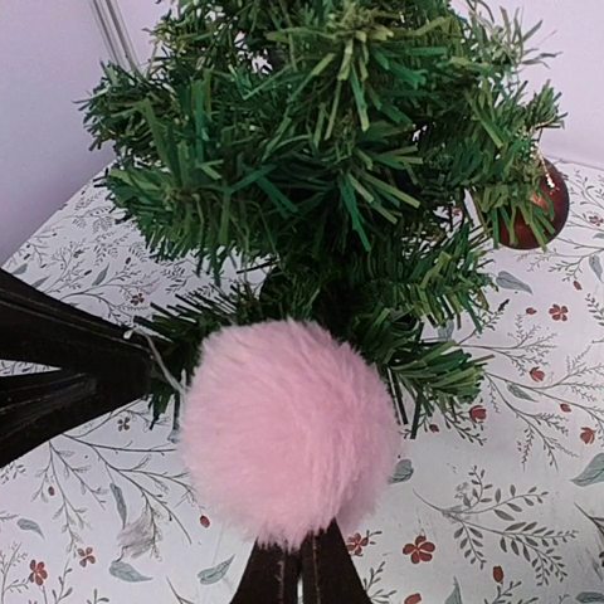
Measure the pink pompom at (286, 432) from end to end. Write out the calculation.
Actual span ≈ 4.5 cm
Endpoints: (185, 454), (393, 410)
Span in the image = √((393 − 185)² + (454 − 410)²) = 213 px
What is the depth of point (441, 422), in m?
0.252
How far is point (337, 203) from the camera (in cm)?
12.2
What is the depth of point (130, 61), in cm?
60.5
